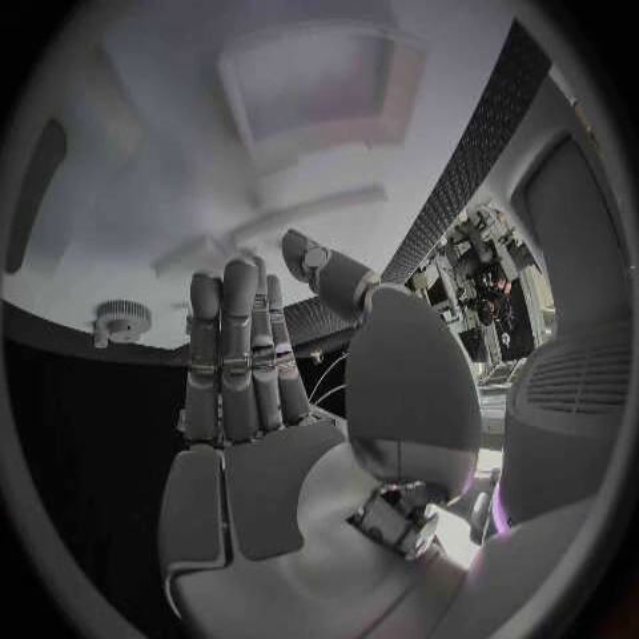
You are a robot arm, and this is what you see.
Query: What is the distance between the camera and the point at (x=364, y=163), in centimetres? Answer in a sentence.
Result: It's about 8.8 cm away.
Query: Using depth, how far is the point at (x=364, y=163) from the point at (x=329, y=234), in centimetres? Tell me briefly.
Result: Best guess: 5.7 cm.
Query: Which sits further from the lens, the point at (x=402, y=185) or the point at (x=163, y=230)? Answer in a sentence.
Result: My answer is the point at (x=402, y=185).
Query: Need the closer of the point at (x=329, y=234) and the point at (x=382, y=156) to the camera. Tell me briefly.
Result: The point at (x=382, y=156), I think.
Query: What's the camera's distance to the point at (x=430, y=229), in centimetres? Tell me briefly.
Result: Somewhere near 18.8 cm.
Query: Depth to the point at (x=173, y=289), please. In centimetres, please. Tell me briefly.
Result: Close to 13.2 cm.
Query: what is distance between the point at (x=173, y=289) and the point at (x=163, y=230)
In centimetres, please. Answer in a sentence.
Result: My estimate is 6.7 cm.
